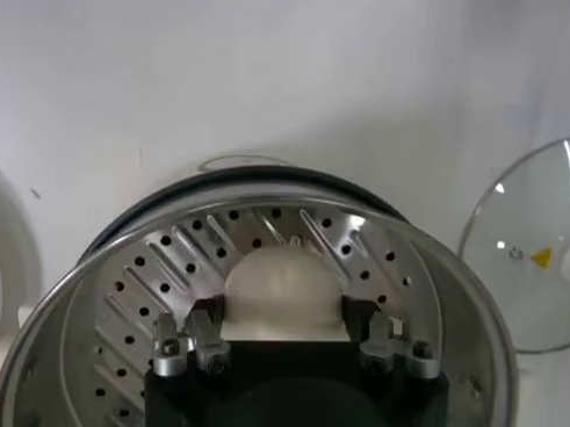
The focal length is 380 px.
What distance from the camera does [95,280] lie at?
0.799 feet

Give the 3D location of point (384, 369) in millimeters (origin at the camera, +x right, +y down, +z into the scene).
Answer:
(38, 60, 148)

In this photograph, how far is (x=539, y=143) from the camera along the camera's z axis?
1.507 ft

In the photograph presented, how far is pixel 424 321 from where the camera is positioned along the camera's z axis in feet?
0.96

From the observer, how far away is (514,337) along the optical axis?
1.712ft

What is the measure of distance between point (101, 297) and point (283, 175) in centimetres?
15.4

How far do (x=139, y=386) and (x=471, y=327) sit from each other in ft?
0.78

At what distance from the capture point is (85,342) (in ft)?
0.84

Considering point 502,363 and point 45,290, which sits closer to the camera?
point 502,363

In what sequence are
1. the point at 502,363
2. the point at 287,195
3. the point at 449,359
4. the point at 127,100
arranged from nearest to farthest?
the point at 287,195 → the point at 502,363 → the point at 449,359 → the point at 127,100

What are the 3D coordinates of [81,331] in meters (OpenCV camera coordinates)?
(-0.139, 0.081, 0.252)

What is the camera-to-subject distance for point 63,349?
250 mm

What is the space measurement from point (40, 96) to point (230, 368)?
0.33 m

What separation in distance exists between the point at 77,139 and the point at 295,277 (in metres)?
0.26

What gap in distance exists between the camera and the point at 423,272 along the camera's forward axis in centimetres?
28.2

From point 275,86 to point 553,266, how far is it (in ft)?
1.38

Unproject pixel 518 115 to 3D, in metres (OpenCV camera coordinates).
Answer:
(0.265, -0.112, 0.445)

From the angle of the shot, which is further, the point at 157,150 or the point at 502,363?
the point at 157,150

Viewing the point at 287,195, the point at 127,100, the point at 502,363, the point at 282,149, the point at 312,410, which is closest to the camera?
the point at 312,410

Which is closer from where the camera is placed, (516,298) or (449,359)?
(449,359)

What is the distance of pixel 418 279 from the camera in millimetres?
283

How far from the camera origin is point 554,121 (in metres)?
0.46

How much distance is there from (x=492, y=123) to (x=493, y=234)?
0.13 m
